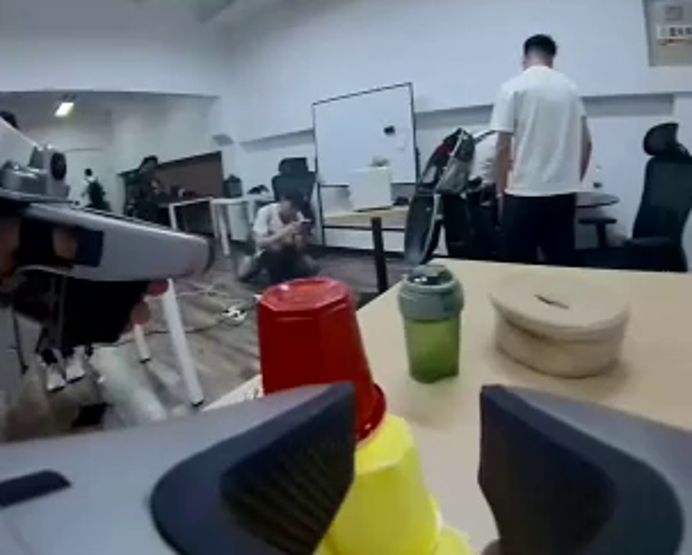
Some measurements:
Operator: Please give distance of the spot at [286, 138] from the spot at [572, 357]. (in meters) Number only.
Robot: 4.14
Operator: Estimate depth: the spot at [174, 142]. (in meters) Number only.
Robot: 5.50
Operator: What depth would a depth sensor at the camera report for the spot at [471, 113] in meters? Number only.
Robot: 2.51
